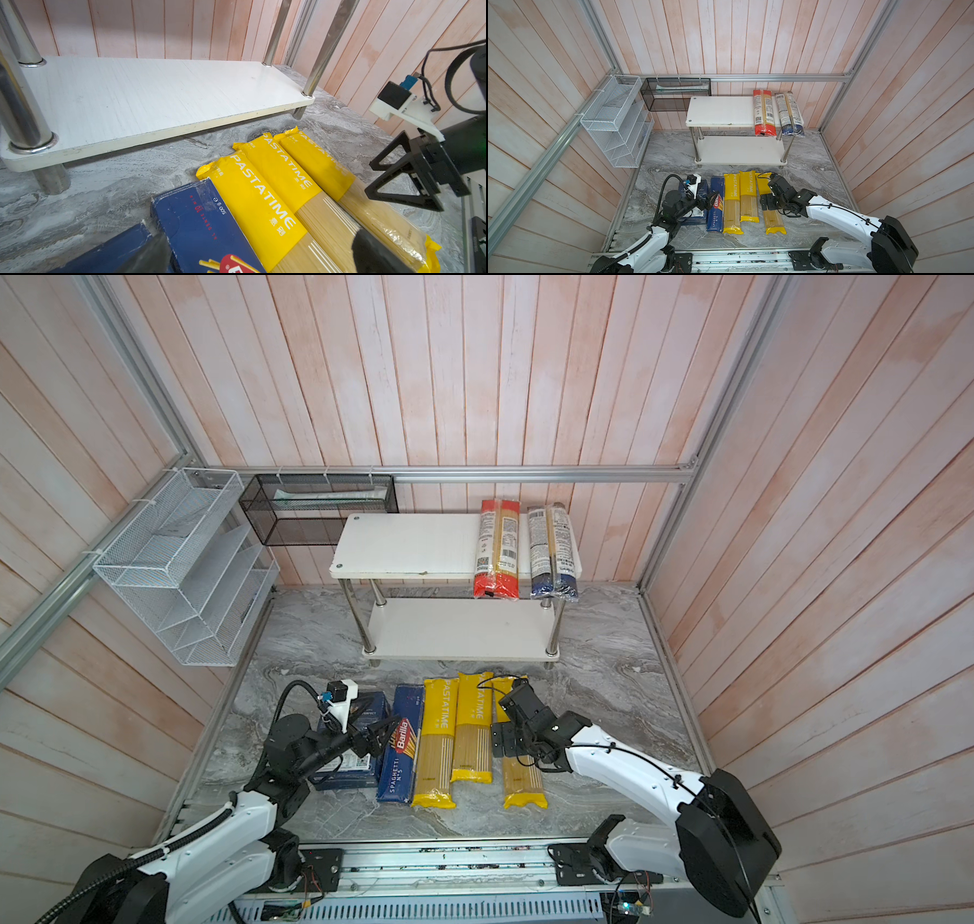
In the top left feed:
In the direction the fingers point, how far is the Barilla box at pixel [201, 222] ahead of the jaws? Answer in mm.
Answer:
Approximately 72 mm
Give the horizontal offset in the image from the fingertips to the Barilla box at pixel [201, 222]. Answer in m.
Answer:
Left by 0.061 m
